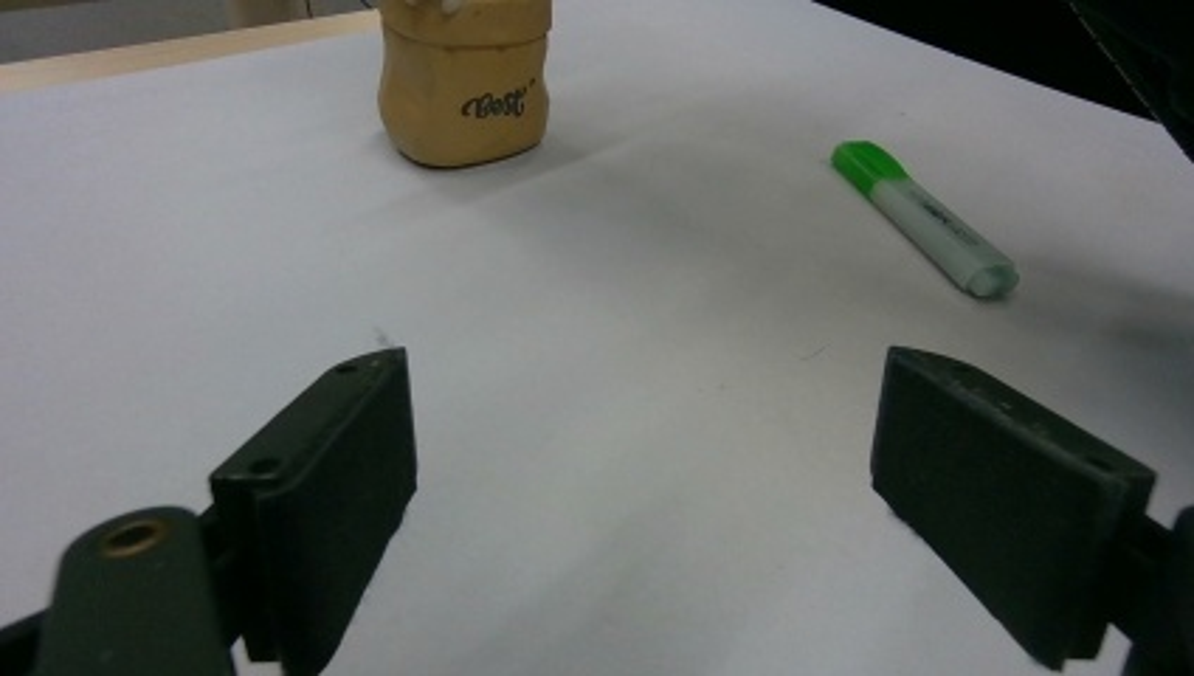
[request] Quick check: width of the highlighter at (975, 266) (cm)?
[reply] approx. 2.4 cm
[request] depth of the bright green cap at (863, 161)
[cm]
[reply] approx. 32.5 cm
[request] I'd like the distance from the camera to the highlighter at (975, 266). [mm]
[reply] approx. 266 mm
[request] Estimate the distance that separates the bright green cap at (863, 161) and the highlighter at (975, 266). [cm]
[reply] approx. 9.0 cm
